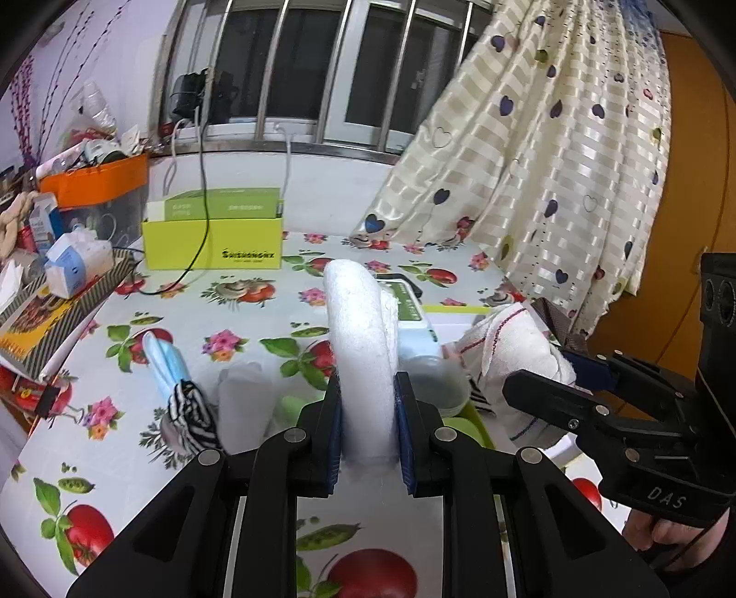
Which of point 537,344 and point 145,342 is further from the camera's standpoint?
point 145,342

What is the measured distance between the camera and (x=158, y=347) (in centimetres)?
23.4

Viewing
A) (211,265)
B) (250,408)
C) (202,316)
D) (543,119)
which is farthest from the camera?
(543,119)

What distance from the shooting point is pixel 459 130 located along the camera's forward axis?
518 millimetres

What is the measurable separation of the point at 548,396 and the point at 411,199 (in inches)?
22.92

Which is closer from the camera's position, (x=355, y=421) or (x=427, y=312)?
(x=355, y=421)

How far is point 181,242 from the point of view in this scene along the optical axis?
40.7cm

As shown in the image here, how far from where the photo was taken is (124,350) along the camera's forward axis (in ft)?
0.852

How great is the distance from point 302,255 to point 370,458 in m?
0.517

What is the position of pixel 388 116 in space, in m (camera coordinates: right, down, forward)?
(0.051, -0.433, 0.528)

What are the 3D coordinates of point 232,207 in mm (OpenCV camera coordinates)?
(-221, -167, 409)

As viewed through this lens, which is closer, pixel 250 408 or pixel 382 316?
pixel 382 316

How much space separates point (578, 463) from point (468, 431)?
0.204 meters

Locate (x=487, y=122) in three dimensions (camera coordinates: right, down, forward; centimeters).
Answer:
(25.7, -39.6, 46.3)

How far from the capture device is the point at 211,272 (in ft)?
1.473

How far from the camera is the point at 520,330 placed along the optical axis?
0.124 metres

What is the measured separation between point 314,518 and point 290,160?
2.074ft

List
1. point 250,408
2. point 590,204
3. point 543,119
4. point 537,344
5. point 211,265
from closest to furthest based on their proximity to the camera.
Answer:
point 537,344 < point 250,408 < point 211,265 < point 543,119 < point 590,204

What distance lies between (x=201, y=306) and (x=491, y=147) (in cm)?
64.4

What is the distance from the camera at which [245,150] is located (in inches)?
20.58

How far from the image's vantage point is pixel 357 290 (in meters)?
0.126

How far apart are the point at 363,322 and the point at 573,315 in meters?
1.024

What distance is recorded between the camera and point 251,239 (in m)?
0.448
